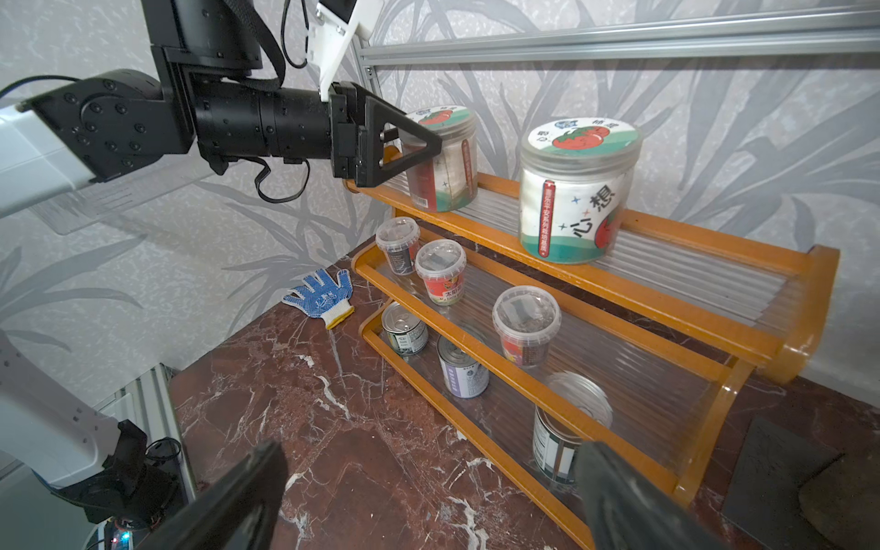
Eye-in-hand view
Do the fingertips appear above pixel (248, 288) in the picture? No.
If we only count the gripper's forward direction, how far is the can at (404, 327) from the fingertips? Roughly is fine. Approx. 38 centimeters.
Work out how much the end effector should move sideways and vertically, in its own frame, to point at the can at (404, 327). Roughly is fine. It's 5 centimeters to the left and 22 centimeters down.
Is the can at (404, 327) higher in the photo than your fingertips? Yes.
